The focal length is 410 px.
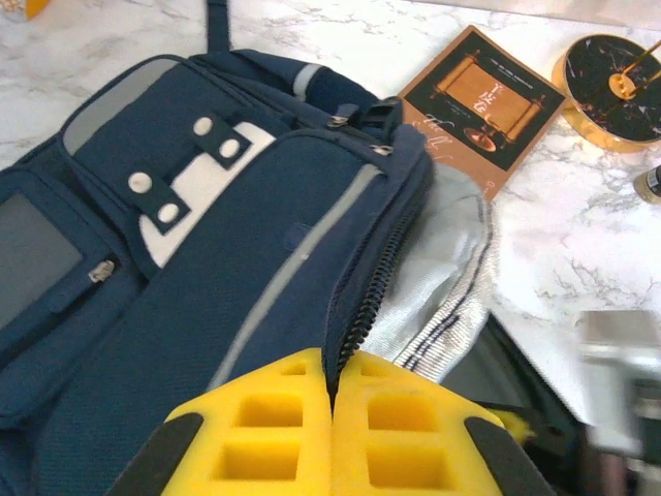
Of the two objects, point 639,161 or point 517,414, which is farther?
point 639,161

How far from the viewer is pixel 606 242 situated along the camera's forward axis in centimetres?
43.3

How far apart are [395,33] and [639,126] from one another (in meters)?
0.30

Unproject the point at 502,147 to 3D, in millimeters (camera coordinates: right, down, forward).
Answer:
(182, -104, 422)

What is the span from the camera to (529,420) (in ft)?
0.62

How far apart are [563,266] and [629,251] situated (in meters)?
0.09

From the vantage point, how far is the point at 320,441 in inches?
2.28

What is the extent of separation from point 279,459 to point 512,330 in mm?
380

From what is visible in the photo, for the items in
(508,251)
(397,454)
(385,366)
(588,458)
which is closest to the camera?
(397,454)

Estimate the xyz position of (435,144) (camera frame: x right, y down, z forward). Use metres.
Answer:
(0.109, -0.105, 0.416)

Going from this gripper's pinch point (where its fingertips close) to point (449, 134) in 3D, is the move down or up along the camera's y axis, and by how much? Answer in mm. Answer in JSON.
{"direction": "up", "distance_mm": 146}

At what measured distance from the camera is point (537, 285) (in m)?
0.41

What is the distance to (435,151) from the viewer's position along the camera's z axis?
0.41 metres

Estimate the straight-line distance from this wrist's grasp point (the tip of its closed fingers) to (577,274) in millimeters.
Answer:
412

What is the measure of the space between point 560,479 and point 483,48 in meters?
0.46

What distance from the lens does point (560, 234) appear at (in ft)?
1.40

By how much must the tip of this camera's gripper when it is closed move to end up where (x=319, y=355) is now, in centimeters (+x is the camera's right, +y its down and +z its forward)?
(-0.3, -0.6, -1.0)

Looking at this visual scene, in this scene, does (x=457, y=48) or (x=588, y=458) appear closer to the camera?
(x=588, y=458)

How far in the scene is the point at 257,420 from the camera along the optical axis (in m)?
0.07

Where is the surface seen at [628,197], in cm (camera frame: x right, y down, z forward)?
(34.0, -5.5, 45.5)

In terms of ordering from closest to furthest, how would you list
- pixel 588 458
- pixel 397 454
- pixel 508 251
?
1. pixel 397 454
2. pixel 588 458
3. pixel 508 251

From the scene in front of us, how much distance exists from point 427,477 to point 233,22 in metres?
0.49

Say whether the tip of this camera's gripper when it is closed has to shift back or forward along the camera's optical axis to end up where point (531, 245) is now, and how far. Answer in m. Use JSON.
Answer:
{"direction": "forward", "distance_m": 0.323}

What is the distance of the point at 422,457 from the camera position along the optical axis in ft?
0.19

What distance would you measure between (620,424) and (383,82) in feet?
1.32

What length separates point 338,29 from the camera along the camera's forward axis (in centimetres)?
46.2

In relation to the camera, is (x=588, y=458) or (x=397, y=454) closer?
(x=397, y=454)
